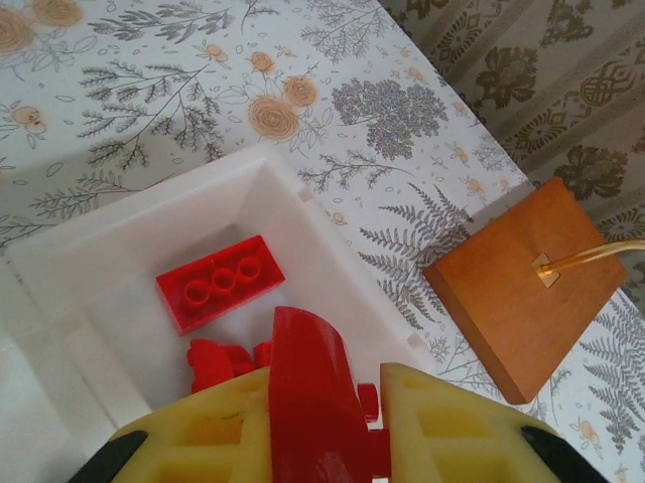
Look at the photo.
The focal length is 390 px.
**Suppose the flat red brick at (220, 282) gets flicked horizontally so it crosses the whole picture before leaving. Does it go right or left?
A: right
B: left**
A

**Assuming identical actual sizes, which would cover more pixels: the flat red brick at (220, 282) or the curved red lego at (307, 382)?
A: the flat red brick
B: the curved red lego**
B

